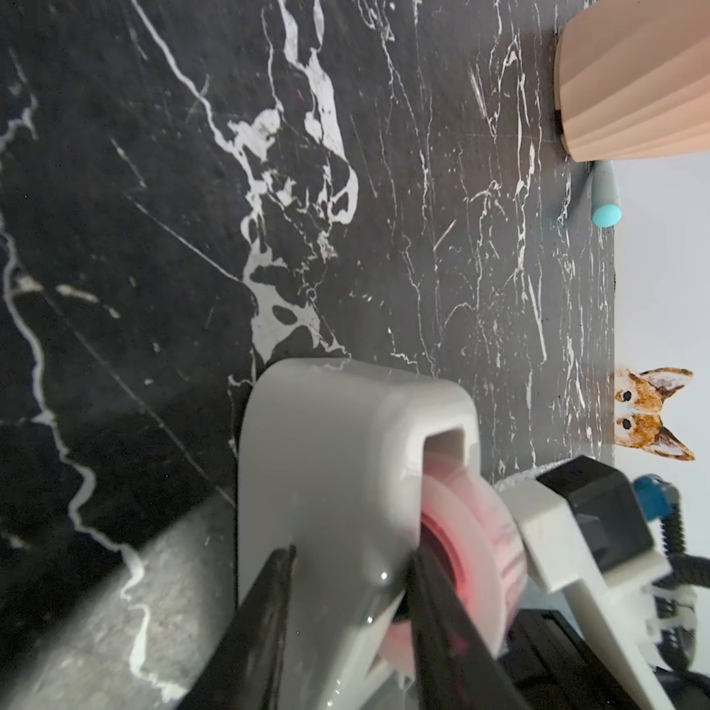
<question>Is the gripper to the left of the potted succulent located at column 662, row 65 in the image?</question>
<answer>Yep</answer>
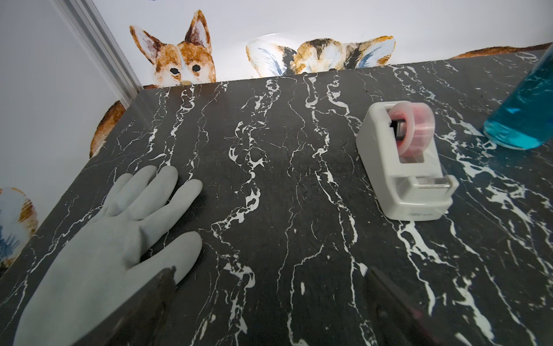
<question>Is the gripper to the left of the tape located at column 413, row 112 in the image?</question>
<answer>Yep</answer>
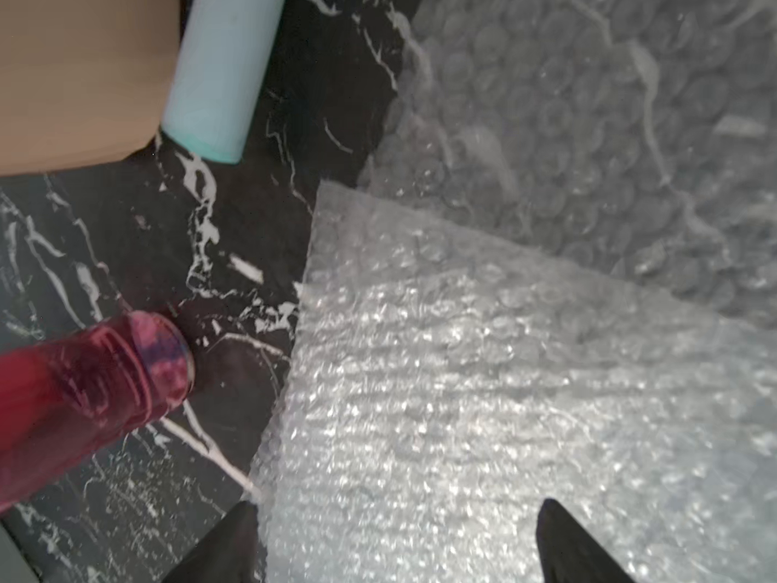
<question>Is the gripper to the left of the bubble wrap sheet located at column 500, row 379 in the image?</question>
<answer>Yep</answer>
